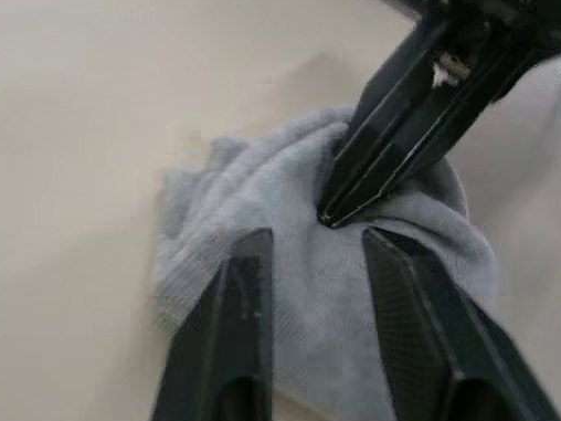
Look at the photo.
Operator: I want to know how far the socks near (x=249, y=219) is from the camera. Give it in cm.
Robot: approximately 10.6 cm
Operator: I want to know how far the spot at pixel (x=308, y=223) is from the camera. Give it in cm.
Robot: approximately 12.4 cm
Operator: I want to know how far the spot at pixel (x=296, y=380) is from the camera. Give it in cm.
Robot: approximately 9.9 cm
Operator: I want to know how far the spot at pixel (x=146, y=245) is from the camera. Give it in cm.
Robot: approximately 12.0 cm
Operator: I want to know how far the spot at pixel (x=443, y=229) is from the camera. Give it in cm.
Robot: approximately 12.5 cm
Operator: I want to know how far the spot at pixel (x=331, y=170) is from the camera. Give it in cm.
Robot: approximately 13.1 cm
